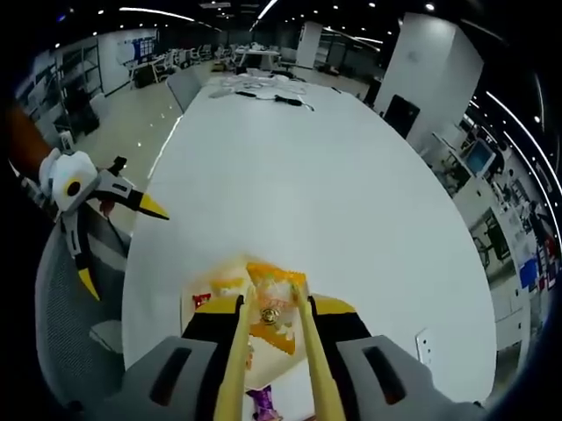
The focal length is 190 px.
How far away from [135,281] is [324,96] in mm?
1334

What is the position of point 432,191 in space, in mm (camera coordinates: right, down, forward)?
(664, -99, 585)

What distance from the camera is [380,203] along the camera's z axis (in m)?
0.469

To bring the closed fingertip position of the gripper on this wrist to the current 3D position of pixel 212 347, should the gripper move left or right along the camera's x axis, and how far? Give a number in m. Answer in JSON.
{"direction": "left", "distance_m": 0.035}

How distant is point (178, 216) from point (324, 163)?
1.386 ft

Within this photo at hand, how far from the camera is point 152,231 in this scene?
1.047 ft

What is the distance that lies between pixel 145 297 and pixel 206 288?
0.411 feet

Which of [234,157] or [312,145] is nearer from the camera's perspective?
[234,157]

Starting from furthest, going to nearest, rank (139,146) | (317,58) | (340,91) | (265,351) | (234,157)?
(317,58), (139,146), (340,91), (234,157), (265,351)

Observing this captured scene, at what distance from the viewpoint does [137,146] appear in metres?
1.877

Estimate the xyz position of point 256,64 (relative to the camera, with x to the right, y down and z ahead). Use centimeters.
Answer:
(-54.6, -400.4, 371.8)

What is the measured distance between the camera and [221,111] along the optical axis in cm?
65.8

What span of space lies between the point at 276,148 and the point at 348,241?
341mm

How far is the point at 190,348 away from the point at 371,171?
0.644 meters

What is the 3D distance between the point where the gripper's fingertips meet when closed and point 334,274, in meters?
0.232

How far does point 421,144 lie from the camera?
6.102ft

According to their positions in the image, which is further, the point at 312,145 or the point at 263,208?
the point at 312,145

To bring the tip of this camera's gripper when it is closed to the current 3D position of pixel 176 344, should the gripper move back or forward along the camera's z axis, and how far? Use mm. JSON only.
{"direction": "back", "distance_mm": 77}

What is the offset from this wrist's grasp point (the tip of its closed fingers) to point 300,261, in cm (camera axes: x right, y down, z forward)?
(3.2, 3.3, 20.9)

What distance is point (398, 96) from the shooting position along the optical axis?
1.614 m

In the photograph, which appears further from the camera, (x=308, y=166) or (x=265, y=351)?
(x=308, y=166)

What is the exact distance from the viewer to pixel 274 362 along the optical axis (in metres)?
0.216

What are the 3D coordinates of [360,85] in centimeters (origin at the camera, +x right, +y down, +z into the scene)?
(247.5, -385.8, 412.8)

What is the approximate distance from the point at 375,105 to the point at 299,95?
7.379ft

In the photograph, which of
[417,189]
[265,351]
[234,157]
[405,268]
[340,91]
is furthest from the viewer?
[340,91]

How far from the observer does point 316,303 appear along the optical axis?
89mm

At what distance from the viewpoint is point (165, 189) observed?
0.387 m
